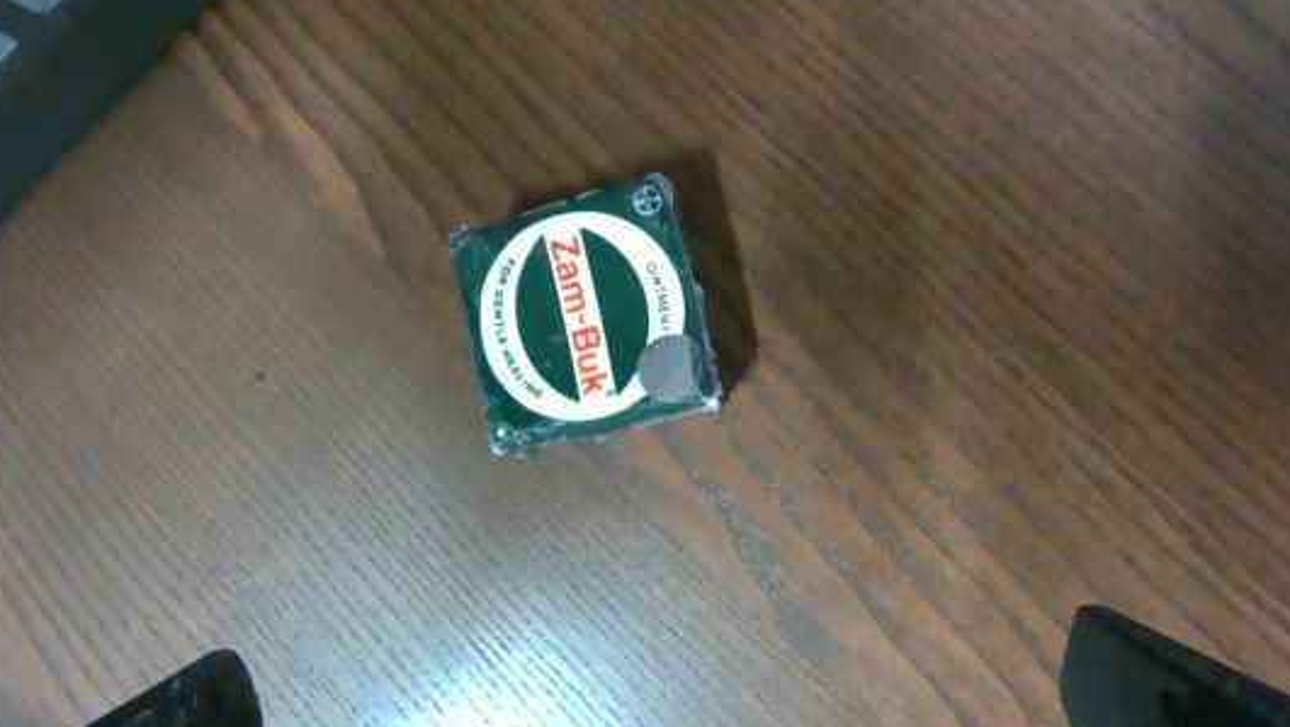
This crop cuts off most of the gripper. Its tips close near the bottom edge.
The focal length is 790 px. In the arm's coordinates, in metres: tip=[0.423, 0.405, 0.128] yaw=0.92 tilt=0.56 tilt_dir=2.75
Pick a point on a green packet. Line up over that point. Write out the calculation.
Green packet: at (581, 295)
Spot straight below the gripper: (713, 586)
Gap right in the picture ≈ -0.032 m
Gap up in the picture ≈ 0.079 m
Picture right, in the arm's axes = (cos(yaw), sin(yaw)) = (cos(0.92), sin(0.92)) = (0.606, 0.796)
Picture up, in the arm's axes = (-sin(yaw), cos(yaw)) = (-0.796, 0.606)
Move = gap right * picture right + gap up * picture up = -0.032 * (0.606, 0.796) + 0.079 * (-0.796, 0.606) = (-0.082, 0.022) m
Target = tip + move = (0.423, 0.405) + (-0.082, 0.022) = (0.341, 0.427) m
Distance to move = sqrt((-0.082)^2 + 0.022^2) = 0.085 m
Lined up to begin with (within 0.02 m)? 0.085 >= 0.02, so no
